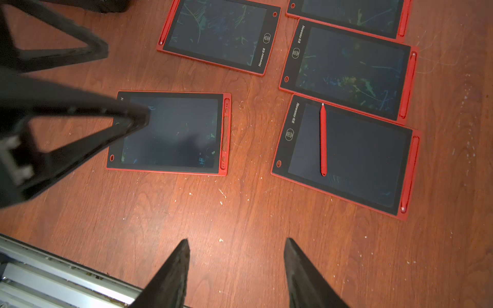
- I need the distance from the fingertips to the red stylus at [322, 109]. (Unit: centimetres)
- 28.1 centimetres away.
- Lateral shift needed to align the end effector with the writing tablet at [372, 146] (centimetres)?
- Probably 22.4 centimetres right.
- please estimate depth for the writing tablet at [372, 146]
(Unit: centimetres)
- Somewhere near 29.5 centimetres.
